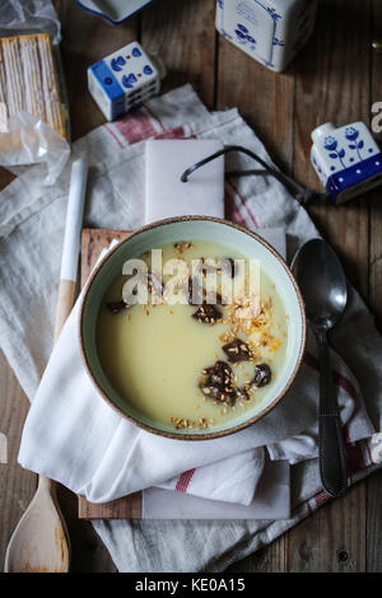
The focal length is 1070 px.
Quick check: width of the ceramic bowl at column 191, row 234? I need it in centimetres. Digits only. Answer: 15.3
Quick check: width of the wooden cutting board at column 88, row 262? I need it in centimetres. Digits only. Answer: 15.8
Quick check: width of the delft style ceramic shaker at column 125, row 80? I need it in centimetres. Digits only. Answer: 4.4
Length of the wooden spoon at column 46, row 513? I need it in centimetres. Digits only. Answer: 30.5
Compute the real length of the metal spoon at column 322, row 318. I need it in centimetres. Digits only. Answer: 19.0
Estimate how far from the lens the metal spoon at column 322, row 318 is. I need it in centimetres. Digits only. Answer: 79.2
